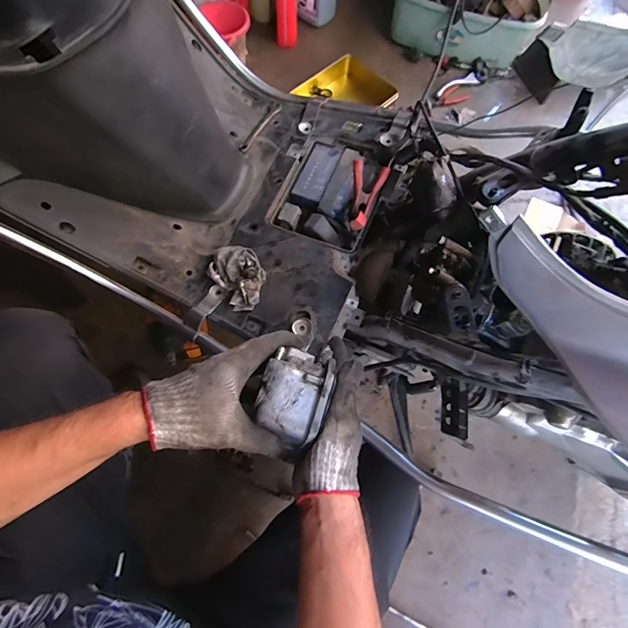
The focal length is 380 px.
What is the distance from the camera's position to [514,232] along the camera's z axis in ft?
0.861

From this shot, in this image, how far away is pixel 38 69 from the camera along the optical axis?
0.361 m

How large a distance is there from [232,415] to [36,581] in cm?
28.0

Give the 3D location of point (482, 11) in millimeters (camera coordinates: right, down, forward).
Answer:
(478, -857, 1072)

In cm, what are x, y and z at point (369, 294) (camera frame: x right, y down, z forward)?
(9.9, -3.4, 67.3)

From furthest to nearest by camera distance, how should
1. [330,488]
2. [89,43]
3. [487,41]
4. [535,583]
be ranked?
[487,41] > [535,583] > [89,43] > [330,488]

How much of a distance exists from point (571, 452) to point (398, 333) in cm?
33.9

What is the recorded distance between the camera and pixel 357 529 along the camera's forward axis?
1.015ft

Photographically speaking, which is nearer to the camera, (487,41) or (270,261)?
(270,261)

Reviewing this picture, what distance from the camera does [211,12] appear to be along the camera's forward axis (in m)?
1.029

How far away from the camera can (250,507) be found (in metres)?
0.761

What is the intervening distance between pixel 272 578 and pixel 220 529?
353 mm

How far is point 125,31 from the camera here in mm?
403

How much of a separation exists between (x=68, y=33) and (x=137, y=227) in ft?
0.892

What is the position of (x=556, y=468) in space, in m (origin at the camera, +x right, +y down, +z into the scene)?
(0.541, 0.344, 0.842)

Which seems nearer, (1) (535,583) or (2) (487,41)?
(1) (535,583)

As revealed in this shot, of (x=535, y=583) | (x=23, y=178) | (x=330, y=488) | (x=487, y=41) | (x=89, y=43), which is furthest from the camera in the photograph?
(x=487, y=41)

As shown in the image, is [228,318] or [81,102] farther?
[228,318]

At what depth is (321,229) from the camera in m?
0.615

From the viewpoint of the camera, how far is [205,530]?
2.463 ft

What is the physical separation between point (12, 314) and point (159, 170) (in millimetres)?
252

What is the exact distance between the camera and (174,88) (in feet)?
1.568

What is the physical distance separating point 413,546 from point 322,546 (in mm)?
567
